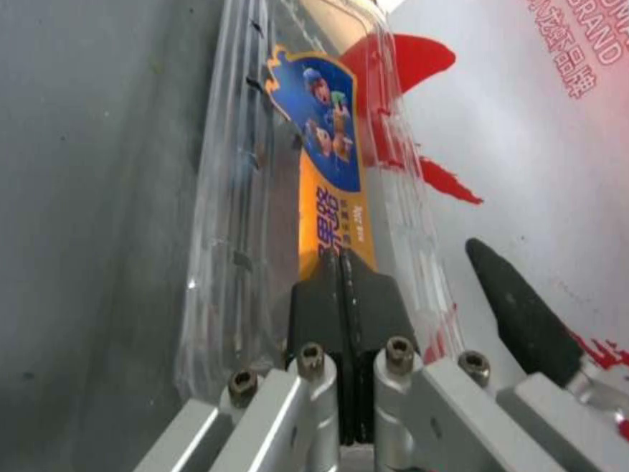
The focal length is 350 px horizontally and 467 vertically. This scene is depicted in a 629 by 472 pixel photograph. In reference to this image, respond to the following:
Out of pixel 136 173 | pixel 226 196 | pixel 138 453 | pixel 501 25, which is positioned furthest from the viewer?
pixel 501 25

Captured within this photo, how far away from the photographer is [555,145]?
0.585ft

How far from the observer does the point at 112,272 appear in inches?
4.19

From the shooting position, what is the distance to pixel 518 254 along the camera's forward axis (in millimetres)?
185

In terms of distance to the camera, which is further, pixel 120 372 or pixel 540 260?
pixel 540 260

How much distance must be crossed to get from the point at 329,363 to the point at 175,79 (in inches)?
4.59

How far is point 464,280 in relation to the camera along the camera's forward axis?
201 millimetres

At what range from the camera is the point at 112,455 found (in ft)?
0.300

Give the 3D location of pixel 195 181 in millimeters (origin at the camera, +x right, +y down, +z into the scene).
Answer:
(-50, -17, 147)

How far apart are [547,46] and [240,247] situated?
0.585ft

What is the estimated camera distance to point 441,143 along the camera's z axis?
0.215 meters

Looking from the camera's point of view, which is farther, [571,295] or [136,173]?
[571,295]

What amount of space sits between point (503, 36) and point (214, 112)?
0.164 meters

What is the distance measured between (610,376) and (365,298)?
5.04 inches

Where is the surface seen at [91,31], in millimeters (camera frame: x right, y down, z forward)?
(-82, -57, 127)

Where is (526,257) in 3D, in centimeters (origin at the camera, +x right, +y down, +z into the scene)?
(11.2, 0.9, 18.3)

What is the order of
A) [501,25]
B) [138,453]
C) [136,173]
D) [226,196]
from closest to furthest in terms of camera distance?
[138,453] < [136,173] < [226,196] < [501,25]

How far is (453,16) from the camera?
221 millimetres

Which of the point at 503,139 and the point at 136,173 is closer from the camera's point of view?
the point at 136,173

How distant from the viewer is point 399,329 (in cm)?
11.4

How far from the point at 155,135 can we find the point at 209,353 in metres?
0.067

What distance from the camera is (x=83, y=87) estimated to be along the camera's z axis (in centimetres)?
11.8

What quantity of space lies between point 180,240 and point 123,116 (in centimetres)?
4.0
